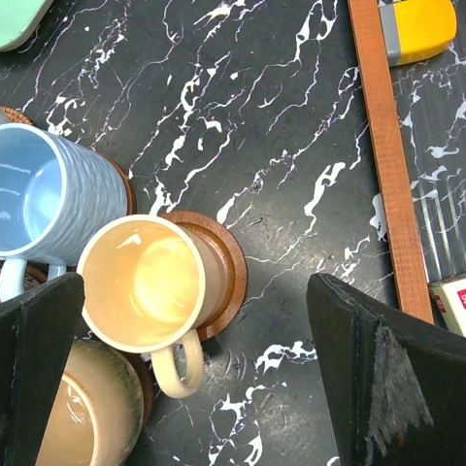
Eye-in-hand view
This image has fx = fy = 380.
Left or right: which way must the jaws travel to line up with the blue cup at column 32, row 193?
left
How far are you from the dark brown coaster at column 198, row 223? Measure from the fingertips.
around 0.168 m
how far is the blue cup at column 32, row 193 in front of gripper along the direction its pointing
around 0.164 m
